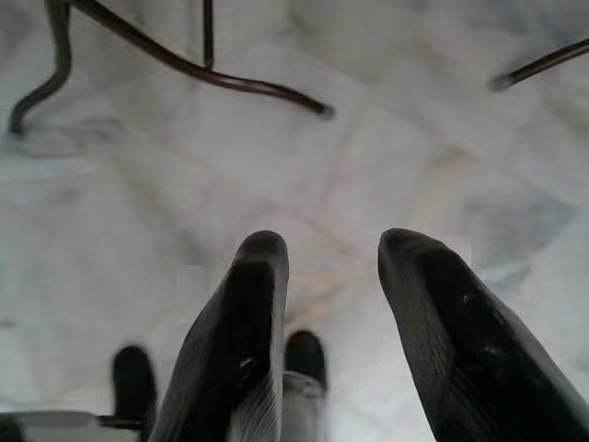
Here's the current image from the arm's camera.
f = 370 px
[request] Guess how far the spot at <504, 235> is from the lens. Report lengths in millimeters. Just the number.
[reply] 656
[request] From where this photo was taken, how far away is the spot at <334, 132>, in millimeters? Just the number.
[reply] 747
[request] Please verify whether the lens is less than 490mm from the spot at <53, 223>.
[reply] Nope.
[request] how far is the spot at <164, 153> from the spot at <53, 223> in real life
Report lengths in millimeters. Just the number.
[reply] 275
[request] How far off is the spot at <126, 170> from whoever took this picture, in millimeters? Just the number.
[reply] 788
[request] Work out how far the spot at <164, 153> is from the camera's viewpoint. Report lengths in millimeters. Just the number.
[reply] 787
